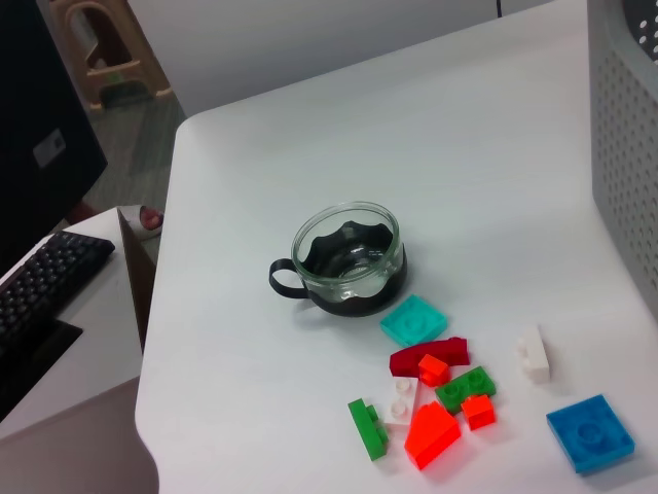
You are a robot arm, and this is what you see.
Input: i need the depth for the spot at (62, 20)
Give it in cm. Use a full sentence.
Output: The estimated depth of the spot at (62, 20) from the camera is 232.9cm.
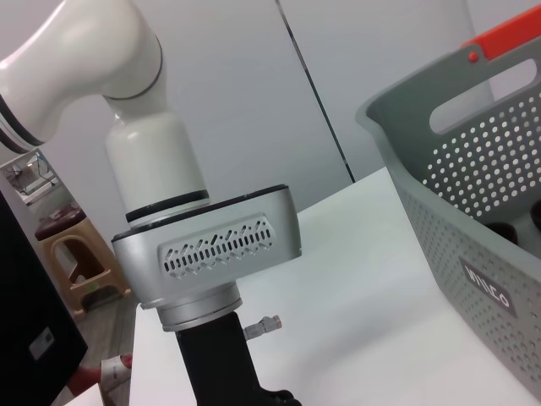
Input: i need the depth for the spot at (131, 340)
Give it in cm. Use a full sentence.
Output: The estimated depth of the spot at (131, 340) from the camera is 211.7cm.
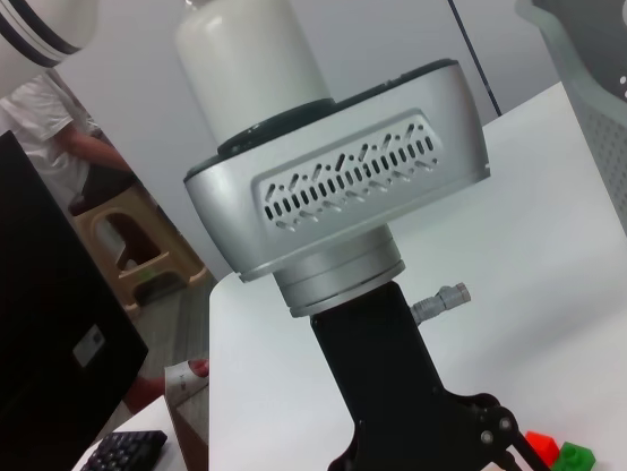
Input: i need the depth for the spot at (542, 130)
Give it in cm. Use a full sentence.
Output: The estimated depth of the spot at (542, 130) from the camera is 65.6cm.
